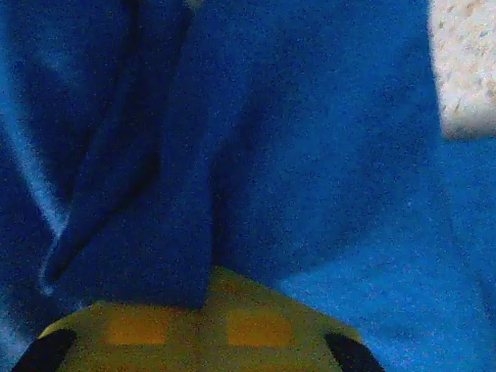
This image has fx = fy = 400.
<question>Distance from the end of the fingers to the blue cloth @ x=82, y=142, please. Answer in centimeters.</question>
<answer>Straight-line range from the fingertips to the blue cloth @ x=82, y=142: 4.4 centimetres.</answer>
